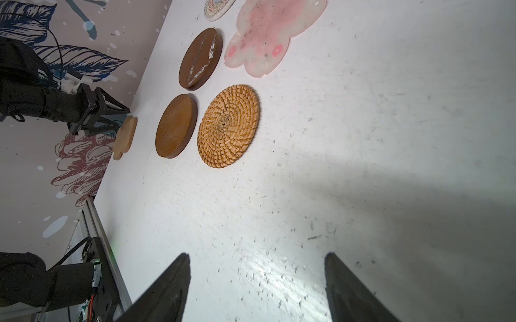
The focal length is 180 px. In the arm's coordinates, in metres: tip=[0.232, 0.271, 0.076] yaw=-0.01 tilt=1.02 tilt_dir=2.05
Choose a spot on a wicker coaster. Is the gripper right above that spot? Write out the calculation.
Wicker coaster: pixel (232, 115)
Spot straight below the gripper: (305, 252)
Gap right in the image ≈ -0.077 m
Gap up in the image ≈ 0.146 m
Image right, in the arm's axes = (cos(yaw), sin(yaw)) = (cos(-0.01), sin(-0.01)) = (1.000, -0.010)
Image up, in the arm's axes = (-sin(yaw), cos(yaw)) = (0.010, 1.000)
Move = gap right × image right + gap up × image up = -0.077 × (1.000, -0.010) + 0.146 × (0.010, 1.000) = (-0.076, 0.147) m
Target = tip + move = (0.232, 0.271) + (-0.076, 0.147) = (0.156, 0.418) m
Distance to move = √((-0.076)² + 0.147²) = 0.165 m
Lined up (within 0.02 m)? 0.165 ≥ 0.02, so no
